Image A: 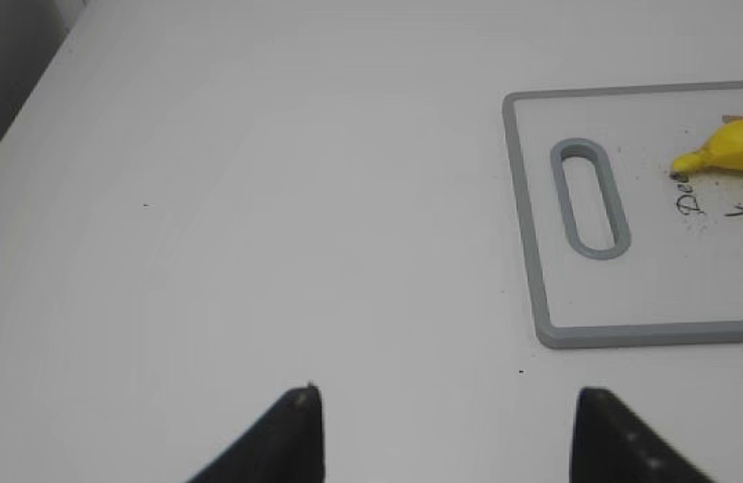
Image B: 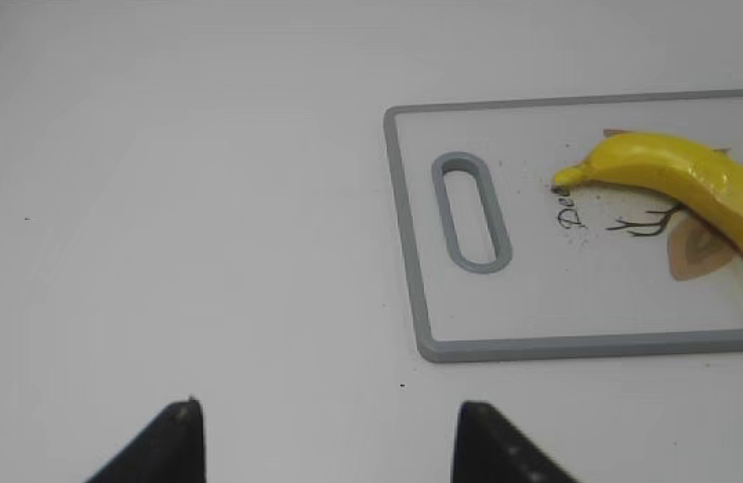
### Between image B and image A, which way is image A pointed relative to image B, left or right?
left

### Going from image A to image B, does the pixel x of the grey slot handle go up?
no

